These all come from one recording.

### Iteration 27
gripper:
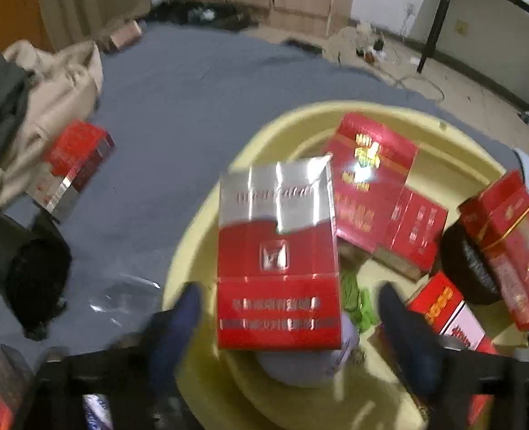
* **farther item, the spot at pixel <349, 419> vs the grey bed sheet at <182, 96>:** grey bed sheet at <182, 96>
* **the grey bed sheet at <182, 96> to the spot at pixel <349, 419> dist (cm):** 29

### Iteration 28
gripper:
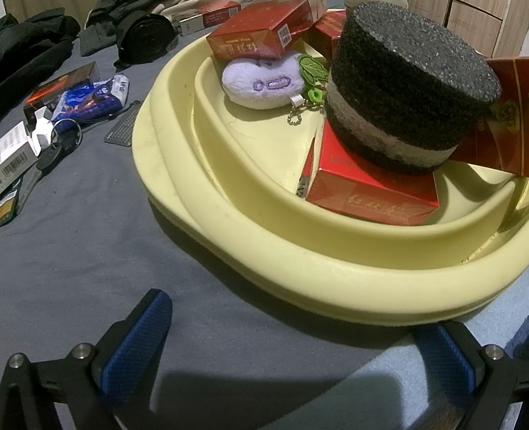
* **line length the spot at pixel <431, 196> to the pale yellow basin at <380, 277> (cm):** 5
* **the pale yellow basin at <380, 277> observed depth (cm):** 7
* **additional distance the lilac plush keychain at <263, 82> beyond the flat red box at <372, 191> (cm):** 6
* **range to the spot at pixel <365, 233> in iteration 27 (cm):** 13
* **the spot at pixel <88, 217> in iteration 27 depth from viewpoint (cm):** 19
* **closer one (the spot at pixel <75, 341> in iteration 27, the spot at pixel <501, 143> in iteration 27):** spot at pixel <75, 341> in iteration 27
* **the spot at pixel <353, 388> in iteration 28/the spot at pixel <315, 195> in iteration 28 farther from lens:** spot at pixel <315, 195> in iteration 28
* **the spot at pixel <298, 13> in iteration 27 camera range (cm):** 128
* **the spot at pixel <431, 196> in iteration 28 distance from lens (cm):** 10
